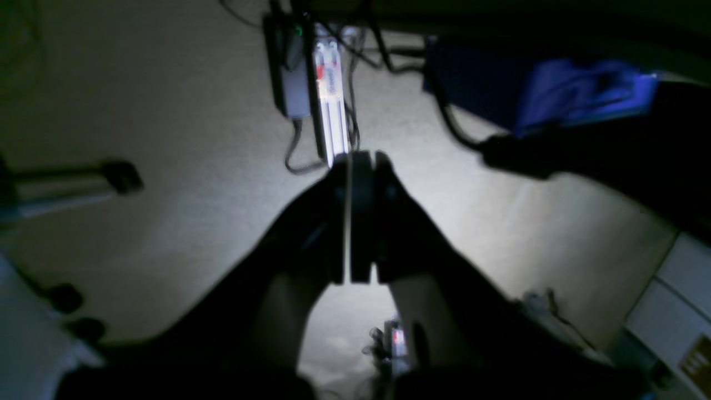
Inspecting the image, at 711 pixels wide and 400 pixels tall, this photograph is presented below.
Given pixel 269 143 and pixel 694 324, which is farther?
pixel 694 324

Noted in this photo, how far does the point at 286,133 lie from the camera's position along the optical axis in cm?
81.3

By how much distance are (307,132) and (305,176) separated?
13.3cm

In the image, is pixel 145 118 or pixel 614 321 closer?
pixel 145 118

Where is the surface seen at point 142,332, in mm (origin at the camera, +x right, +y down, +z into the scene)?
(-725, 428, 989)

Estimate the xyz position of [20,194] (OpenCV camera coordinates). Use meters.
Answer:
(-0.806, -0.020, 0.696)

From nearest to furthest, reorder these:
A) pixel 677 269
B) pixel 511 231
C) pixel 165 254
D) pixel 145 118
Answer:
pixel 145 118, pixel 165 254, pixel 511 231, pixel 677 269

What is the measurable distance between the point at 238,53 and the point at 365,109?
1.122 feet

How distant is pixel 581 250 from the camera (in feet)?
5.031

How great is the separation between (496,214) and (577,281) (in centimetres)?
87.9

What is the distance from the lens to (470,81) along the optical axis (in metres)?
0.194

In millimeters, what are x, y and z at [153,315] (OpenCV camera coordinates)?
(-675, 362, 969)

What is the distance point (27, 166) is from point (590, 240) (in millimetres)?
2121

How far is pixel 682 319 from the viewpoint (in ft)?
5.442

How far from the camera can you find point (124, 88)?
659 mm

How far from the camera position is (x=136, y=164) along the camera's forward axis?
741 mm

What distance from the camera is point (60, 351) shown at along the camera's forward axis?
871mm

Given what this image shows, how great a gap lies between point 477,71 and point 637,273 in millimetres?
2366

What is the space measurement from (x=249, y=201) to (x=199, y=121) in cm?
25.2

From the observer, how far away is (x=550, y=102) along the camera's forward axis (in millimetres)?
169

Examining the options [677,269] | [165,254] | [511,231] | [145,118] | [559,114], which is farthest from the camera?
[677,269]

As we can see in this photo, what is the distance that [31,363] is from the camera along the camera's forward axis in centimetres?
78.5

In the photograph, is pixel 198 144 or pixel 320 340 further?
pixel 320 340
